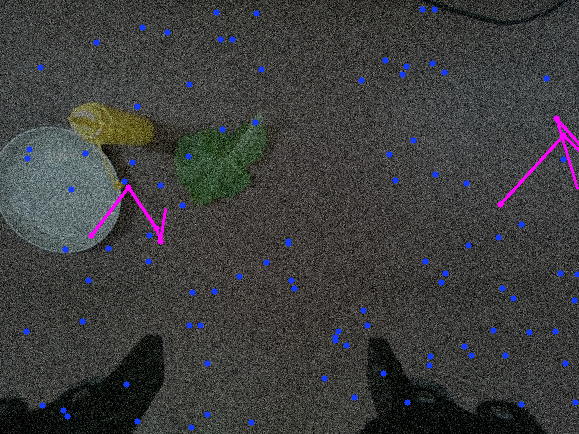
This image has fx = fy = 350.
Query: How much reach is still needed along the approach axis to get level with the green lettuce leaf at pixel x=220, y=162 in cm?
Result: ~38.7 centimetres
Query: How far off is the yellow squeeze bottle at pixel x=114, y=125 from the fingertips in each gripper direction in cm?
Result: left: 20.0 centimetres, up: 14.2 centimetres, forward: 27.4 centimetres
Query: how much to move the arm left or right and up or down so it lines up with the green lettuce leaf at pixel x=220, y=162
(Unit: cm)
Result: left: 9.5 centimetres, up: 10.2 centimetres
